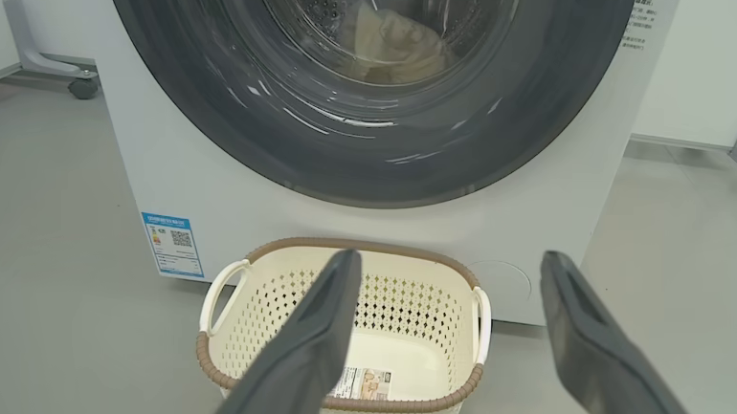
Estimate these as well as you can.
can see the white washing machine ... Yep.
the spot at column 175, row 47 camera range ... 18.8 inches.
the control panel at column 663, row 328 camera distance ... Not in frame.
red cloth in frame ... Nope.
